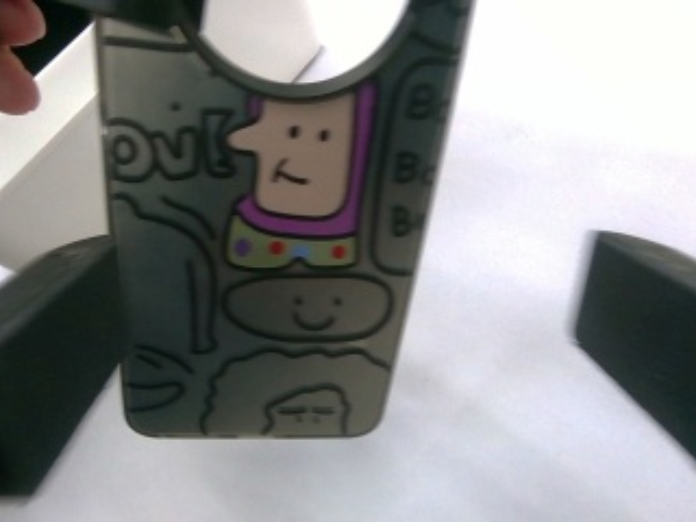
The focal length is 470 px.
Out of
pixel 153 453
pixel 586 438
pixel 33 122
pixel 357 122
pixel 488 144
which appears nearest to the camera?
pixel 357 122

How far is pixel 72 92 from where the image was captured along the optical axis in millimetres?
328

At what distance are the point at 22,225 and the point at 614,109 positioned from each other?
12.22 inches

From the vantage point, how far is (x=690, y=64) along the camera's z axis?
0.771 feet

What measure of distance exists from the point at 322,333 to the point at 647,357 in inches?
2.95

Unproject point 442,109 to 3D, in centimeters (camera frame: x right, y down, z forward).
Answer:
(2.2, -3.5, 11.0)

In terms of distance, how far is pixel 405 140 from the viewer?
111 millimetres

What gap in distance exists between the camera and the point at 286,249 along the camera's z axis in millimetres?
118

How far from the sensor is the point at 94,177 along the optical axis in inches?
10.35

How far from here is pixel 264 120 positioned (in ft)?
0.337

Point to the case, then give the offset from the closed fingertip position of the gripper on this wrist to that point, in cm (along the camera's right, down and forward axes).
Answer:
(292, 270), offset (-1.6, -0.4, 0.8)

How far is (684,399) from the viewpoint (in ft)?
0.240

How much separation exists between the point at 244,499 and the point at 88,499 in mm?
91

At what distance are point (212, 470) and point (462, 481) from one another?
4.32 inches

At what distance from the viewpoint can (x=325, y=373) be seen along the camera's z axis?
135 mm

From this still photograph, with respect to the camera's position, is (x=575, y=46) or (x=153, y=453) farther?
(x=575, y=46)

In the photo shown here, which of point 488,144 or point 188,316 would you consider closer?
point 188,316

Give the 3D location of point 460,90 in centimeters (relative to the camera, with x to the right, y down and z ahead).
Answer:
(6.6, -10.1, 28.5)
